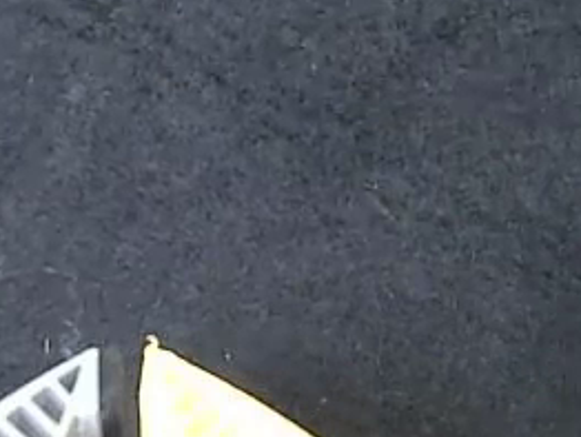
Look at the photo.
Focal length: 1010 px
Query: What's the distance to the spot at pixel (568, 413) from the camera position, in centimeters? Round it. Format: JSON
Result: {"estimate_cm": 19}
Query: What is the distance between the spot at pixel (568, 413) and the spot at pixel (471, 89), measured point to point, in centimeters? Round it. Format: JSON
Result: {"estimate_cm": 6}
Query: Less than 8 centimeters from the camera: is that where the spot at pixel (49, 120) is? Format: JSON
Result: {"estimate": false}
